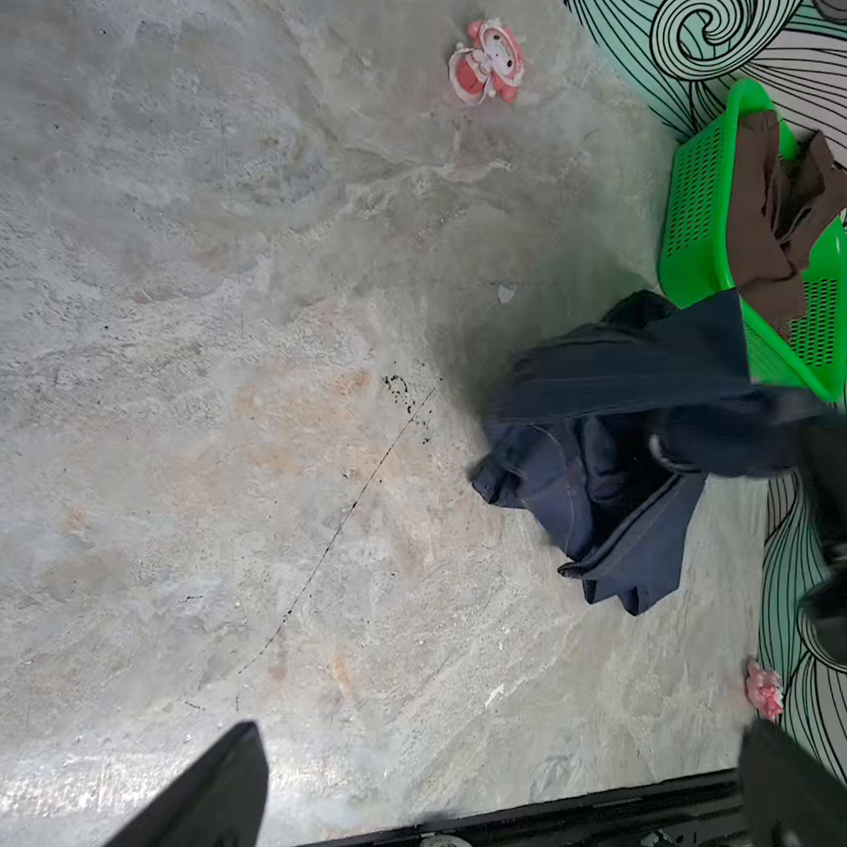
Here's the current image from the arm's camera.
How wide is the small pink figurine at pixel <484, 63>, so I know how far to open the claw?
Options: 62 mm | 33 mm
62 mm
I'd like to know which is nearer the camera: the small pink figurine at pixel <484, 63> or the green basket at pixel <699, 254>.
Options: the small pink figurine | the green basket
the small pink figurine
